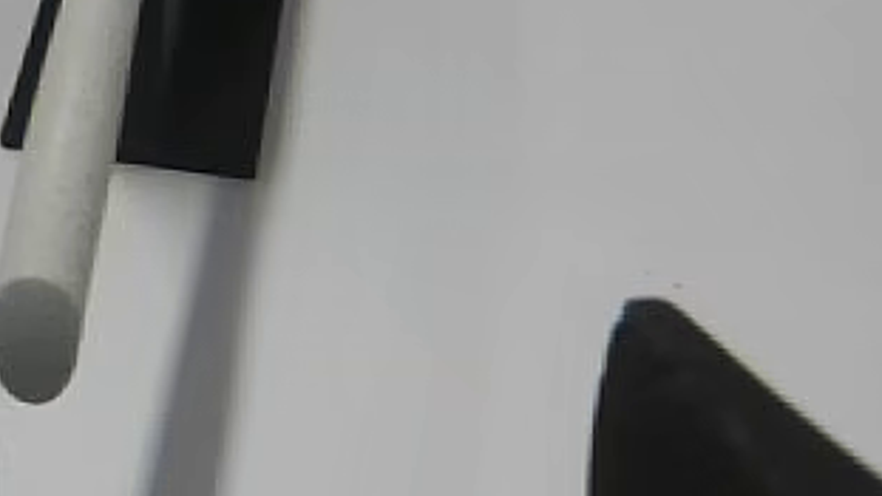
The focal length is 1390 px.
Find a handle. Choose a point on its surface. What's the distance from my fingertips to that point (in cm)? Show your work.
Where the fingertips would meet: at (300, 423), depth: about 12.1 cm
Handle: at (80, 145), depth: about 28.2 cm
Ahead = object depth - fingertip depth = 28.2 - 12.1 = 16.1 cm
Right of the fingertips: about -4.6 cm
Down from the fingertips: about -2.3 cm
Total distance = sqrt(ahead^2 + right^2 + down^2) = sqrt(16.1^2 + (-4.6)^2 + (-2.3)^2) = 16.9 cm
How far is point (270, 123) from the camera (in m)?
0.44
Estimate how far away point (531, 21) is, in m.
0.47
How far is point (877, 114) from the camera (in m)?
0.46
